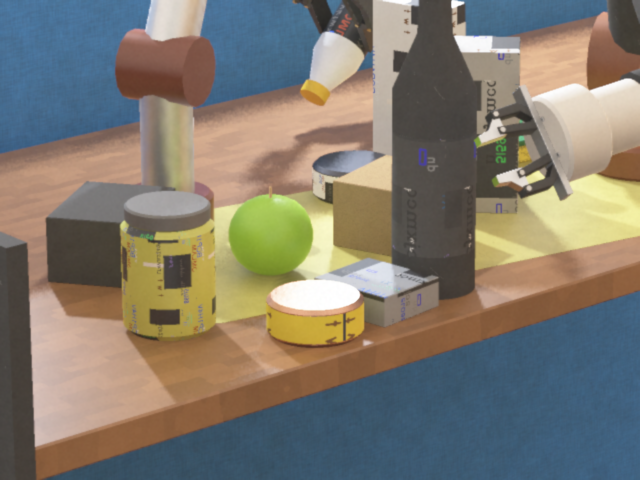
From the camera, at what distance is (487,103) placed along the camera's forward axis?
2.89 m

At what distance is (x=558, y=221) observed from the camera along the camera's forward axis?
290.3 cm

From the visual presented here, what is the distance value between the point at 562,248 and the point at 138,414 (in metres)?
0.56

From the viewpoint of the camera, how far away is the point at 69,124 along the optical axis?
3.20m

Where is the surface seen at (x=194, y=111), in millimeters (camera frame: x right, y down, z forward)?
(-138, -141, 3281)

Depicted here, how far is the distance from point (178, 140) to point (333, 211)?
164mm

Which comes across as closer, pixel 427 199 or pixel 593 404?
pixel 427 199

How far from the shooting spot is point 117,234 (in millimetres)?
2707

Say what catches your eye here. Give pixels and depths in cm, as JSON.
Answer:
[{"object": "bottle", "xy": [334, 57], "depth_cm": 318.4}, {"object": "box", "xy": [388, 290], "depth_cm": 262.8}]

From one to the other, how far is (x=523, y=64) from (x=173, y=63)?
29.77 inches

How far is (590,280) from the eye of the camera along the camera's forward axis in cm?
274.7

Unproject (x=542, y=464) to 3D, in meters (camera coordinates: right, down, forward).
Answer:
(0.285, 0.287, 3.829)

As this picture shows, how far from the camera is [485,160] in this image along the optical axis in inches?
114.61

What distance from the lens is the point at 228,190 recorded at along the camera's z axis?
3005 millimetres

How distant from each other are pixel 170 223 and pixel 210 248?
0.161ft

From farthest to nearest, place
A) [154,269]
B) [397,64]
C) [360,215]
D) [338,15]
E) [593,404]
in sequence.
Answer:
1. [593,404]
2. [338,15]
3. [397,64]
4. [360,215]
5. [154,269]

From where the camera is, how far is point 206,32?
3.29 m

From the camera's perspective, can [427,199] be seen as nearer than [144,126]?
Yes
